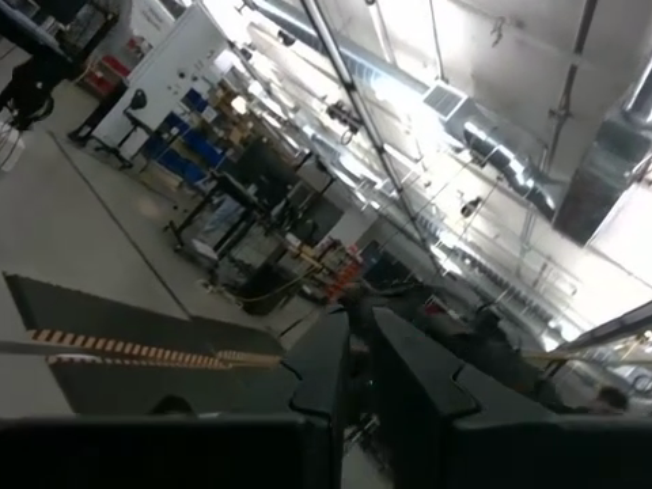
How far is the spot at [584, 139] from me, looking through this camera? Round it.
3.1 meters
How far does the camera sit from the spot at [649, 166]? Round it.
2.8 meters
Tell me the distance from the viewpoint to the spot at [363, 103]. Round it.
4.8 meters
i need the depth for the spot at [336, 133]
Round it.
5.1 meters
